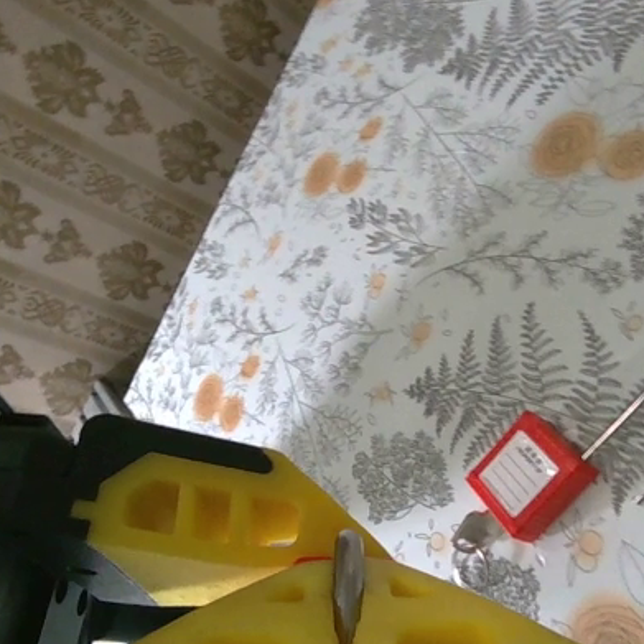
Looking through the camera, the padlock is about 28.1 cm away.
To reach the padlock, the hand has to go right.
